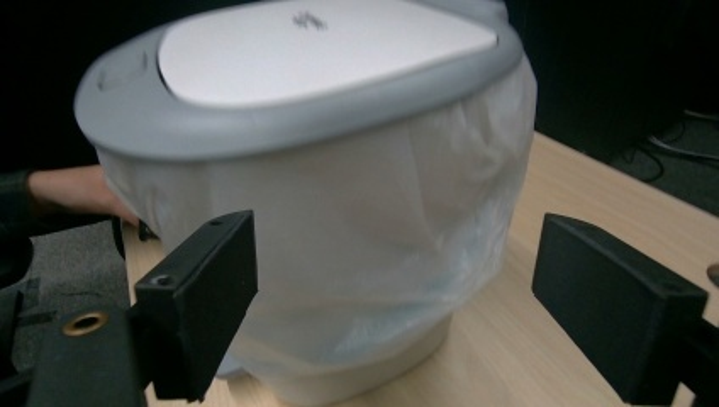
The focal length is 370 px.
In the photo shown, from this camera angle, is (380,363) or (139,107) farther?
(380,363)

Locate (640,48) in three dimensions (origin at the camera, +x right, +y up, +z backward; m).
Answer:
(0.996, 0.549, -1.295)

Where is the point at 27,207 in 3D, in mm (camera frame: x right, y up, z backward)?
(-334, -5, -370)

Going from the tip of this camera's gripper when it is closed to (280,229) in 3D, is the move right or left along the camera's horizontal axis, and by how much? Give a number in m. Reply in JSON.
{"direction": "left", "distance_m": 0.039}

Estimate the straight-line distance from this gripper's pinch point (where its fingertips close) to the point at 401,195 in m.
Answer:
0.044

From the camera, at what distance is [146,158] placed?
0.410 feet

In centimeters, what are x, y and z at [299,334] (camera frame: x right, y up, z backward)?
(-3.0, -6.7, -18.6)

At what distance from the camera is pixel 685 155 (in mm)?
1611

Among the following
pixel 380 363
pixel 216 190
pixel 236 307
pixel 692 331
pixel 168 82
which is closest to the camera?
pixel 692 331

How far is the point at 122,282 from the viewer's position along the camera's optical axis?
1.238 metres

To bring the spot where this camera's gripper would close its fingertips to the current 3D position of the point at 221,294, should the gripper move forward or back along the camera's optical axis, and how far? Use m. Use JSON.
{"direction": "back", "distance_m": 0.035}

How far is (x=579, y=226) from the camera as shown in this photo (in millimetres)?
86

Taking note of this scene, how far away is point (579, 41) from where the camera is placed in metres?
1.336

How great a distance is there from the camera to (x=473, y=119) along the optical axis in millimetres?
148

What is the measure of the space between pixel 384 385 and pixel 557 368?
5.61 inches

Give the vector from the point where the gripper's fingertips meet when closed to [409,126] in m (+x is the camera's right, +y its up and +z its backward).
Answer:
(0.010, 0.035, -0.025)

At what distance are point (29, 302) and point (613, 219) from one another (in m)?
1.596

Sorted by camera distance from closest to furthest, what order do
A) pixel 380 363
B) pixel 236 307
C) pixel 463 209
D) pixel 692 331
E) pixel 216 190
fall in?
1. pixel 692 331
2. pixel 236 307
3. pixel 216 190
4. pixel 463 209
5. pixel 380 363

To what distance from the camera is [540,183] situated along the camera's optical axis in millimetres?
483

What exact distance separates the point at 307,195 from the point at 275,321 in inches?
2.97

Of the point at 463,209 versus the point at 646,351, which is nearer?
the point at 646,351

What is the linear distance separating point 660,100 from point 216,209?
2049mm

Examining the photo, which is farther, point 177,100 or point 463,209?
point 463,209

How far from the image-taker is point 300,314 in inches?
6.99

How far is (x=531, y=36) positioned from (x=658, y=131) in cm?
92.1

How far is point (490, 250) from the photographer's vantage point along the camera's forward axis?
207 millimetres

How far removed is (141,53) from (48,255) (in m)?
1.585
